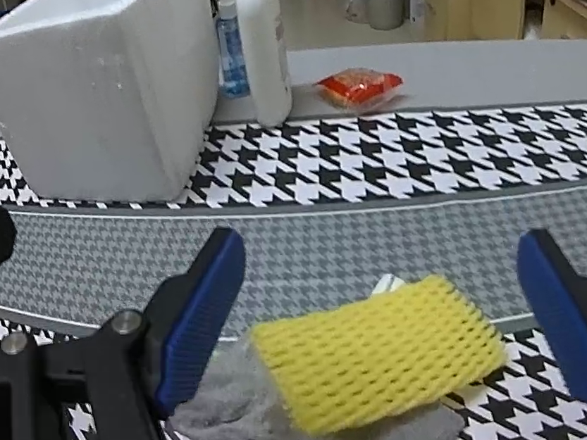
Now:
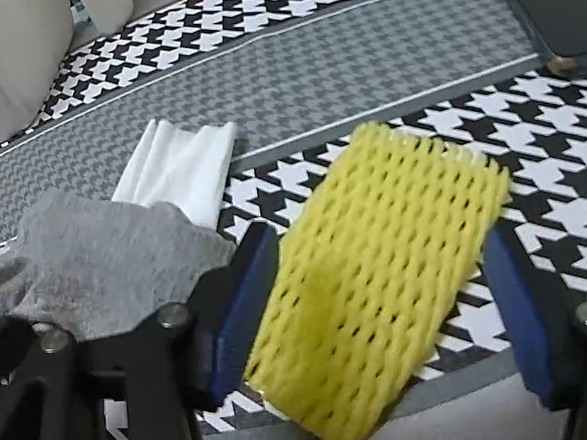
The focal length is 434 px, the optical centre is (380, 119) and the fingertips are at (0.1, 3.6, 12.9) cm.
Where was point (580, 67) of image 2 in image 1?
out of view
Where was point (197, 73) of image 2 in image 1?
[394, 221]
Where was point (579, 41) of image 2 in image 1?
out of view
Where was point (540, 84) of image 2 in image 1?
out of view
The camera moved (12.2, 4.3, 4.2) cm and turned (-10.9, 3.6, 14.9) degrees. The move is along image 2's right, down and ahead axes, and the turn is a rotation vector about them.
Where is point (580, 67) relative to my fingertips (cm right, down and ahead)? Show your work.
In image 1: out of view, so can't triangulate
Depth by eye ~ 19.4 cm
Right of the camera ~ 9.8 cm
Down from the camera ~ -2.5 cm
Offset = (right, down, depth) - fingertips = (9.8, -2.5, 19.4) - (0.1, 3.6, 12.9) = (9.7, -6.1, 6.5) cm
Would the fingertips close on that exact spot? no
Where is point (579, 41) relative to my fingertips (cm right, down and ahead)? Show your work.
In image 1: out of view, so can't triangulate
Depth by eye ~ 20.0 cm
Right of the camera ~ 10.1 cm
Down from the camera ~ -4.0 cm
Offset = (right, down, depth) - fingertips = (10.1, -4.0, 20.0) - (0.1, 3.6, 12.9) = (10.0, -7.6, 7.1) cm
Would the fingertips close on that exact spot? no
